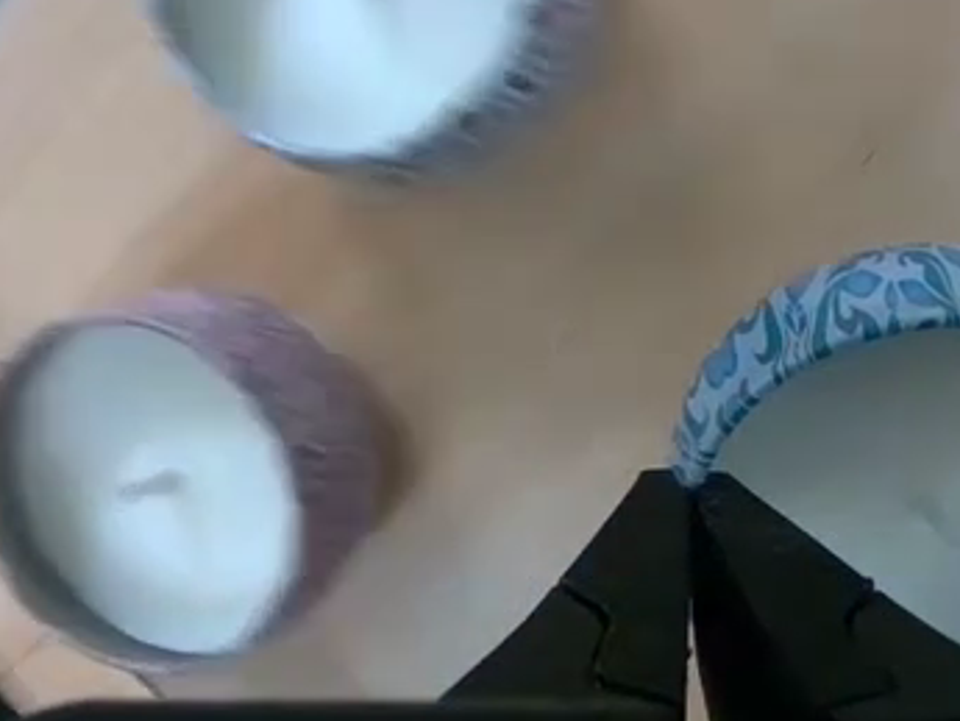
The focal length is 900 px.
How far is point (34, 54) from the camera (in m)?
0.164
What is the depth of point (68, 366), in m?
0.142
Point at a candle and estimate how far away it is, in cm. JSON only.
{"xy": [182, 471], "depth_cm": 14.6}
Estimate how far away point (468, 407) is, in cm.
16.0
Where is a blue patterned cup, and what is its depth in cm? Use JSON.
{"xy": [936, 402], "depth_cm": 10.7}
